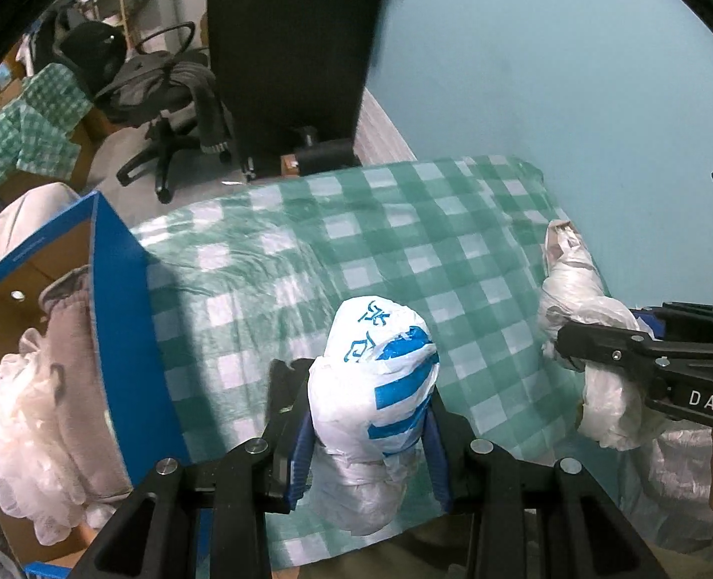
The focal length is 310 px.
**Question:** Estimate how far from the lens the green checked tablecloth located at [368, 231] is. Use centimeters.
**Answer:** ~32.6 cm

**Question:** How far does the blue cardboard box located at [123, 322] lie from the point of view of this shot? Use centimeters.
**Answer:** ~18.9 cm

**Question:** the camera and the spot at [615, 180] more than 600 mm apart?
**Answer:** no

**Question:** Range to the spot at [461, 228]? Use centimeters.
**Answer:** ~34.4 cm

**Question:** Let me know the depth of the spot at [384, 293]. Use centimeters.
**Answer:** ~29.9 cm

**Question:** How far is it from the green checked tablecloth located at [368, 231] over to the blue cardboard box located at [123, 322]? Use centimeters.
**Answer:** ~25.4 cm

